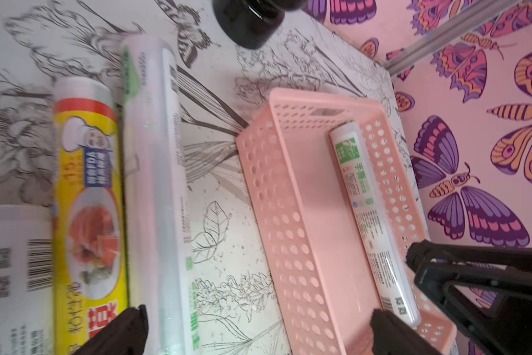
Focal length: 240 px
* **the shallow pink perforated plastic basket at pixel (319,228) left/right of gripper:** Right.
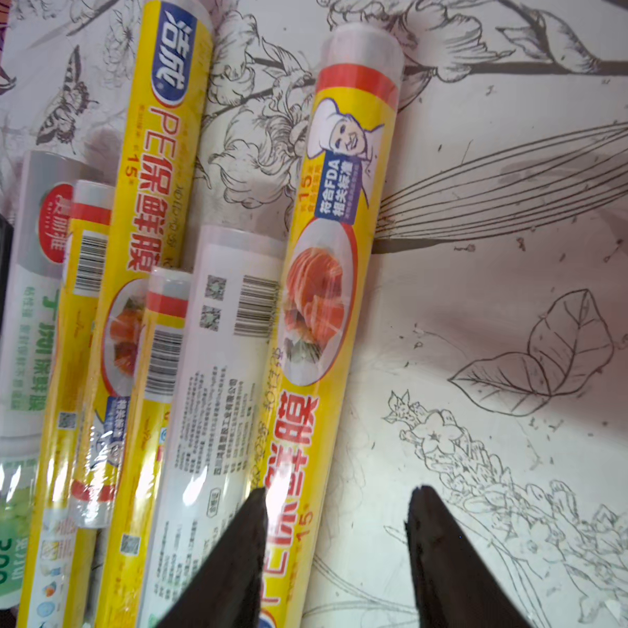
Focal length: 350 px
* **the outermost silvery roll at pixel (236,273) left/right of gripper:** Left.
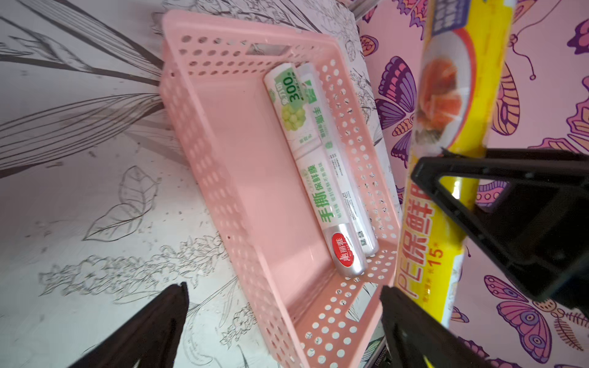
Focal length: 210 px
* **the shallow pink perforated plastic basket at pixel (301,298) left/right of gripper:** Right.
